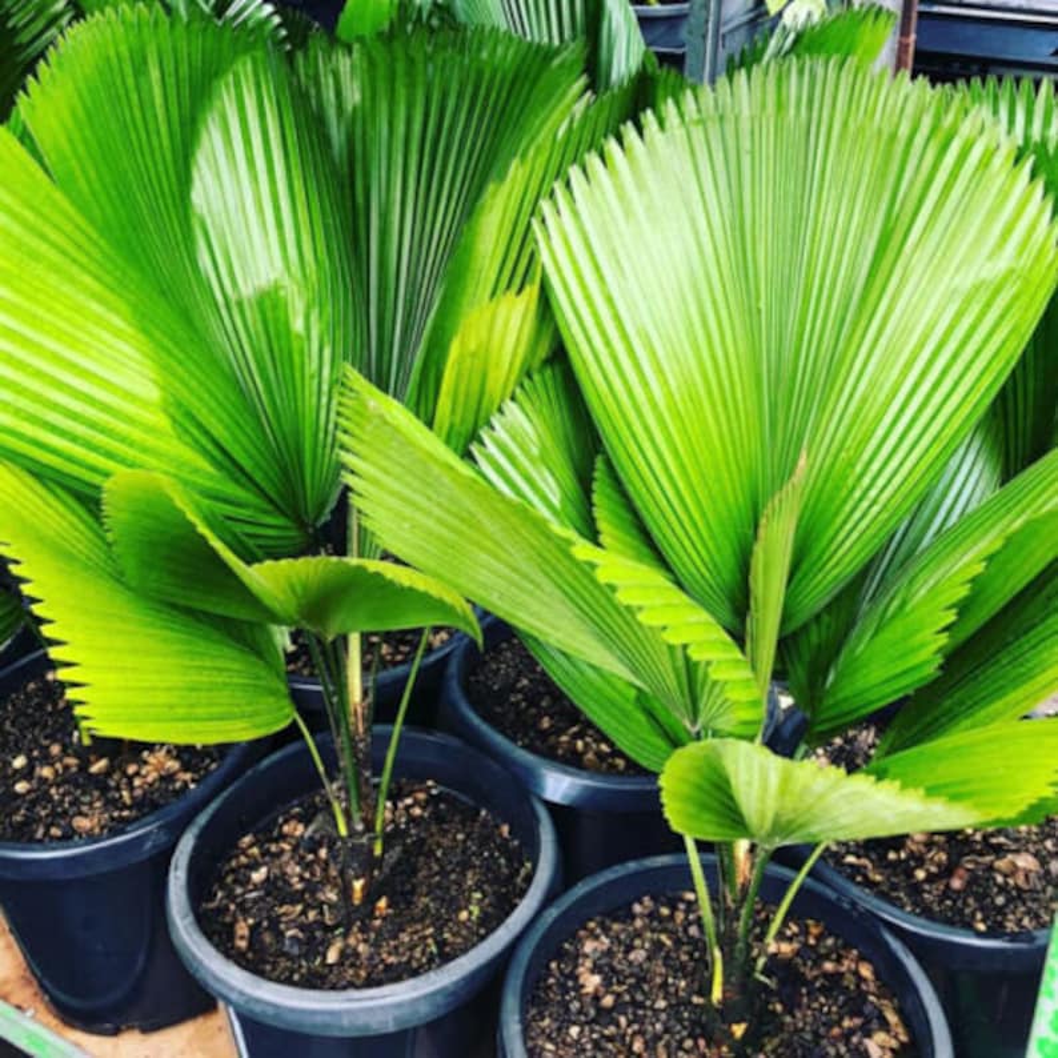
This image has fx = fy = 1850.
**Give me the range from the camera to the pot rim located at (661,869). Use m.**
0.886

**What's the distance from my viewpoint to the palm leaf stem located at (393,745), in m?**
0.873

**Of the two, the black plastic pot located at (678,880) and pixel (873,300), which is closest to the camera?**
pixel (873,300)

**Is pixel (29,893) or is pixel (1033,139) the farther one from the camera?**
pixel (29,893)

